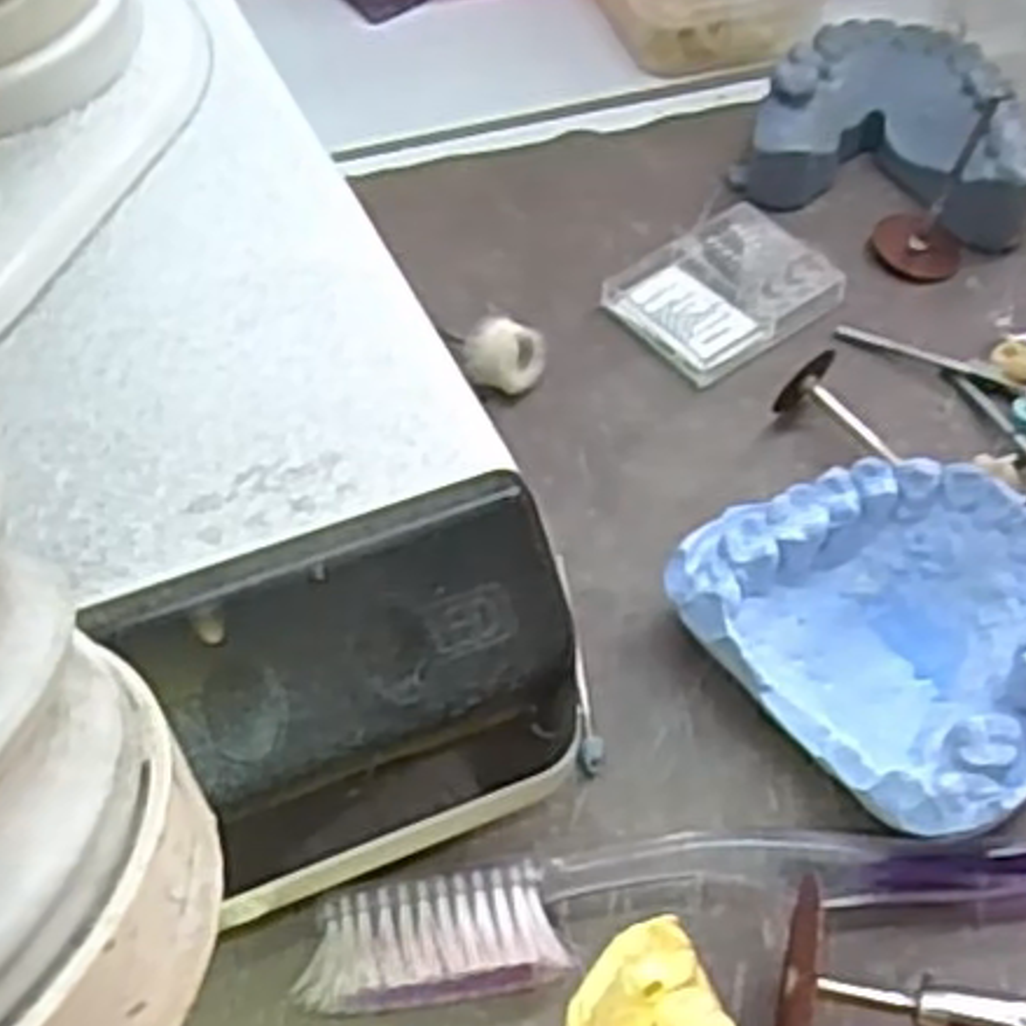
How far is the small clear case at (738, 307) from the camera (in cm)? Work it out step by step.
Edge pixels: (643, 343), (805, 241)
Physical size ≈ 4.3 cm
Apparent size = √((805 − 643)² + (343 − 241)²) = 191 px
Focal length ≈ 1440 px
Distance = focal length × physical size ÷ apparent size = 1440 × 4.3 ÷ 191 = 32.4 cm
